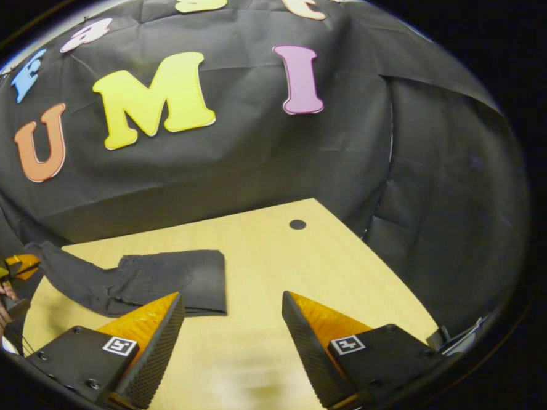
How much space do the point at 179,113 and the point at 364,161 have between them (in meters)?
0.739

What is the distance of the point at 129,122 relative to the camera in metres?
0.421

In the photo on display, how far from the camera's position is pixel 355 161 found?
0.771 metres

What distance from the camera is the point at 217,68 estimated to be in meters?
0.442

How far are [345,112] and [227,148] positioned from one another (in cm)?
49.0

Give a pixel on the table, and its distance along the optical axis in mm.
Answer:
[305,266], 475 mm

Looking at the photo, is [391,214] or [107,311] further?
[391,214]

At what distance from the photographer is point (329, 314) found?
4.10 inches

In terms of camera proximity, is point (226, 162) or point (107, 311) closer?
point (107, 311)

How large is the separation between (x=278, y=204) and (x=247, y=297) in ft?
1.483

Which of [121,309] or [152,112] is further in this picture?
[152,112]

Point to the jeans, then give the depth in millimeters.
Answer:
(158, 282), 367 millimeters

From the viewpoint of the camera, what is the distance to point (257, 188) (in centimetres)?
69.3

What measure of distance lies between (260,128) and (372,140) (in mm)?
514

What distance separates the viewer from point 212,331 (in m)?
0.304

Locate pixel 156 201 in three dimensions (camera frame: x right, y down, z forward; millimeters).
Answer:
(-384, -17, 572)

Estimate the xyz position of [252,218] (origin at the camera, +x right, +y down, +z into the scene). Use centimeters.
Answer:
(-7.1, 5.4, 68.0)

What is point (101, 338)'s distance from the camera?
4.2 cm

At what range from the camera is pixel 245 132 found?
564 mm
